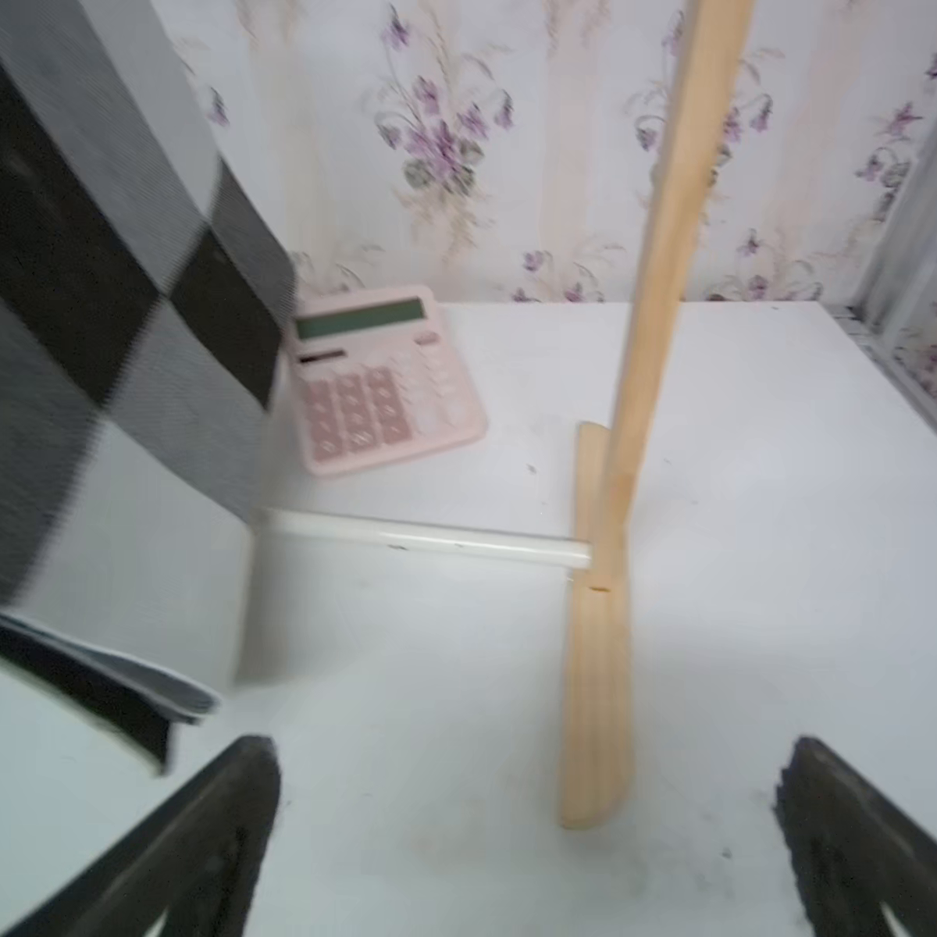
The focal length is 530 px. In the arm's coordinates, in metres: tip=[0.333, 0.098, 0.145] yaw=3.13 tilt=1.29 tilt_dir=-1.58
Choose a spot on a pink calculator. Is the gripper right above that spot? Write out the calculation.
Pink calculator: pixel (388, 401)
Going straight down, the gripper lands at: (514, 918)
Gap right in the image ≈ -0.091 m
Gap up in the image ≈ 0.259 m
Image right, in the arm's axes = (cos(yaw), sin(yaw)) = (cos(3.13), sin(3.13)) = (-1.000, 0.012)
Image up, in the arm's axes = (-sin(yaw), cos(yaw)) = (-0.012, -1.000)
Move = gap right × image right + gap up × image up = -0.091 × (-1.000, 0.012) + 0.259 × (-0.012, -1.000) = (0.088, -0.260) m
Target = tip + move = (0.333, 0.098) + (0.088, -0.260) = (0.421, -0.162) m
Distance to move = √(0.088² + (-0.260)²) = 0.274 m
Lined up (within 0.02 m)? 0.274 ≥ 0.02, so no
